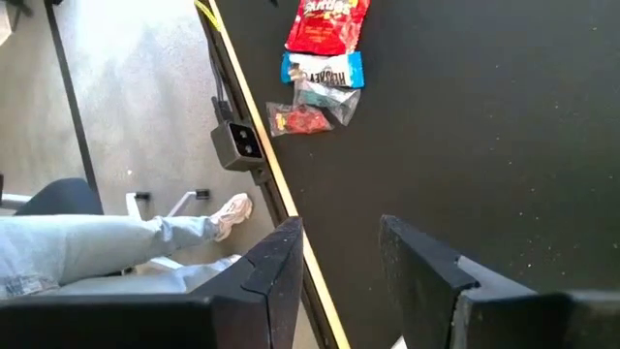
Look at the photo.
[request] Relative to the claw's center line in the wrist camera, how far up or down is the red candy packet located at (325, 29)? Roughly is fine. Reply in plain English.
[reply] The TCP, moving up or down in the tool frame to center on the red candy packet located at (325, 29), needs to go 8cm up.
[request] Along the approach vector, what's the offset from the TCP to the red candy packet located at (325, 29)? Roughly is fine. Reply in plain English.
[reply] Depth-wise, along the approach, the red candy packet located at (325, 29) lies in front of the fingers by 27cm.
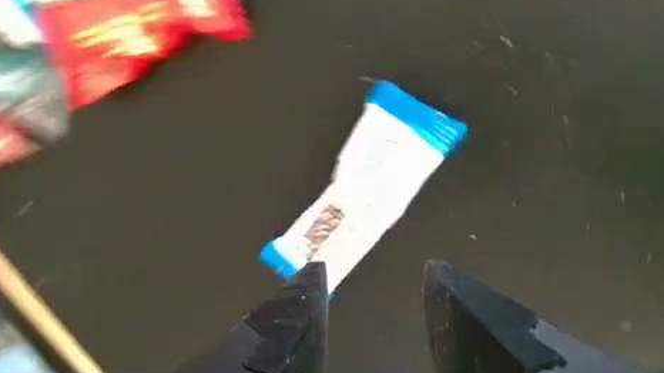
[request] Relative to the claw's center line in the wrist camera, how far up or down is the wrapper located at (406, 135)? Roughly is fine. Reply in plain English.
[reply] The TCP, moving up or down in the tool frame to center on the wrapper located at (406, 135), needs to go 2cm up.
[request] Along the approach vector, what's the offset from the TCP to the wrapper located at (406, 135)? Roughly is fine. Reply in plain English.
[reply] Depth-wise, along the approach, the wrapper located at (406, 135) lies in front of the fingers by 7cm.
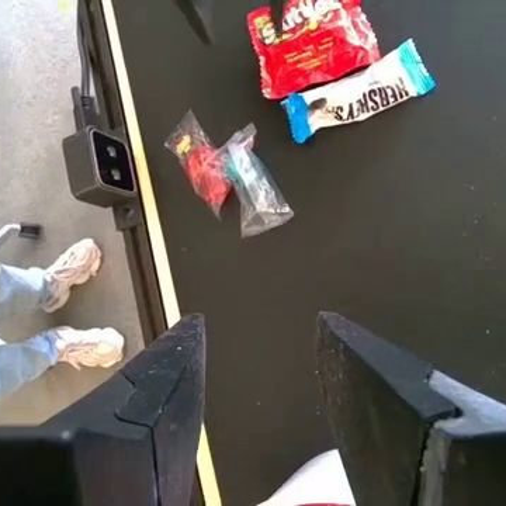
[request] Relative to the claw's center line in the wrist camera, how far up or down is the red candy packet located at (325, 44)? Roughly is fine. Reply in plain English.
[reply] The TCP, moving up or down in the tool frame to center on the red candy packet located at (325, 44), needs to go 8cm up.
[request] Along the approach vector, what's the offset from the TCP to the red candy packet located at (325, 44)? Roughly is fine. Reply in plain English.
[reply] Depth-wise, along the approach, the red candy packet located at (325, 44) lies in front of the fingers by 24cm.
